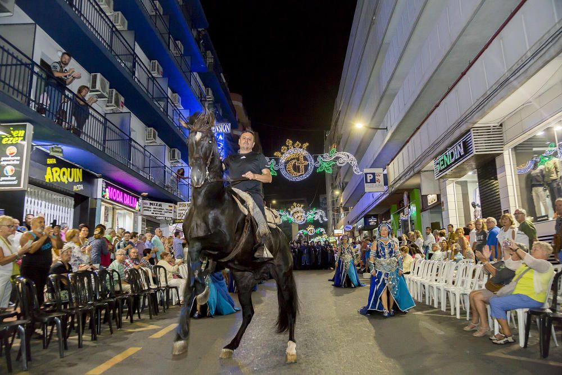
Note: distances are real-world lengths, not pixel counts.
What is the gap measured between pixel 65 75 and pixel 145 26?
7939mm

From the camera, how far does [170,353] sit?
5387 millimetres

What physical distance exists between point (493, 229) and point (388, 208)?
2607cm

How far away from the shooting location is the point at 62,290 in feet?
23.9

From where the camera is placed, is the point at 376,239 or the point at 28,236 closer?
the point at 28,236

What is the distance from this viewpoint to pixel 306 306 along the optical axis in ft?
33.1

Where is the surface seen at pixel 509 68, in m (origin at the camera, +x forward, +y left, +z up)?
(10.33, -5.96, 3.11)

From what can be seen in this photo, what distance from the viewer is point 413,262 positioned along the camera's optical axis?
12750 mm

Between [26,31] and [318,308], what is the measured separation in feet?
38.6

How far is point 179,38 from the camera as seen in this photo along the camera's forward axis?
90.6 ft

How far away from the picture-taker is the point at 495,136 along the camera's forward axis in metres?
12.9

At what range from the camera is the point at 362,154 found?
3962cm

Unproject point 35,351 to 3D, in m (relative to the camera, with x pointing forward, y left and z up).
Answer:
(5.76, 3.57, -2.38)

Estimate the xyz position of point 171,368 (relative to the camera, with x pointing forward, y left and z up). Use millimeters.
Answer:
(4594, 1276, -2101)

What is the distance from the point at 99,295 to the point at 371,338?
188 inches

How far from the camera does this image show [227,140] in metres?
40.6

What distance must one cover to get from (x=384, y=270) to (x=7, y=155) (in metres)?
9.52

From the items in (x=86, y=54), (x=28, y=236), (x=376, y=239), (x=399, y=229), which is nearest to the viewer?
(x=28, y=236)

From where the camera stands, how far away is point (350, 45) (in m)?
38.8

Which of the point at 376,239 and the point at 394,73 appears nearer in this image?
the point at 376,239

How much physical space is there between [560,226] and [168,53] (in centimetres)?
2042

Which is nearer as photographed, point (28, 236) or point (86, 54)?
point (28, 236)

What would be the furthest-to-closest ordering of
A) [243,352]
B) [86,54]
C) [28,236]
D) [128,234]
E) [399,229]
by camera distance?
1. [399,229]
2. [86,54]
3. [128,234]
4. [28,236]
5. [243,352]
